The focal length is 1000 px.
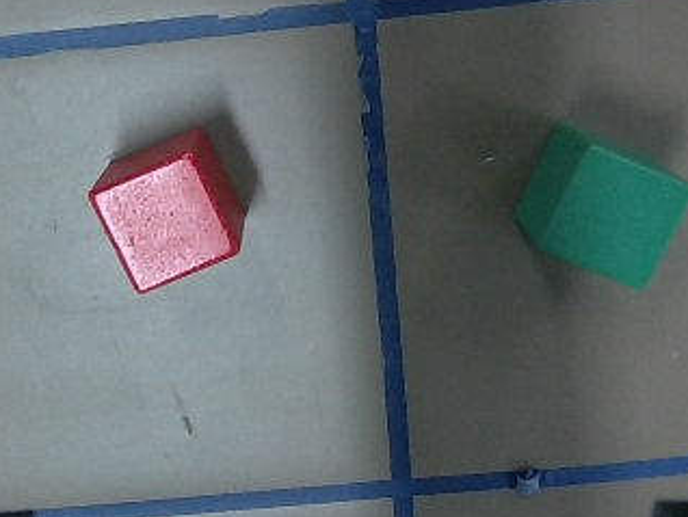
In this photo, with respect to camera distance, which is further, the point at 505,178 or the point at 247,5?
the point at 505,178

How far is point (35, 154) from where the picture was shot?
44.8 centimetres

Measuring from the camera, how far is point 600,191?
1.397 feet

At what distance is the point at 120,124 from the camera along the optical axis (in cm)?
44.6

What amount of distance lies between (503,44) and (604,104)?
55mm

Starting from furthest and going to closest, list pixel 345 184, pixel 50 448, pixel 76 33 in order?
pixel 50 448
pixel 345 184
pixel 76 33

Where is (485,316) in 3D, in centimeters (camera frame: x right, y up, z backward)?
(6.7, -2.7, -48.9)

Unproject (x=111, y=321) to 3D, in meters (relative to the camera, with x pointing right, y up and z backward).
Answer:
(-0.112, -0.030, -0.480)

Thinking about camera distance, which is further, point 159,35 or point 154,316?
point 154,316

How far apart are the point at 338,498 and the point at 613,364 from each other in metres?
0.15

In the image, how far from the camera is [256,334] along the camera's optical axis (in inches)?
19.14

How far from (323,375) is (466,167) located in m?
0.12

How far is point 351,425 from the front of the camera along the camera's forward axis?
1.658ft

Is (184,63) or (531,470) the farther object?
(531,470)

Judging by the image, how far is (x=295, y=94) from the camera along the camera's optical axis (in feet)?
1.46

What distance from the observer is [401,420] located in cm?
50.6

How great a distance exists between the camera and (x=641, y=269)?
439 millimetres

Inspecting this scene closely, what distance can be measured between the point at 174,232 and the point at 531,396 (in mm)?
200

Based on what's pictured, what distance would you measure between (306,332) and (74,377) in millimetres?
116

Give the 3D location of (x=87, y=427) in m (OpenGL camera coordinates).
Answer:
(-0.127, -0.084, -0.498)

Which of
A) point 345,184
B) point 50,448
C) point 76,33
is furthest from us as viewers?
point 50,448

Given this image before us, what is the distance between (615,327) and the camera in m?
0.49

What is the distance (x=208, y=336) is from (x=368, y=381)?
81 millimetres
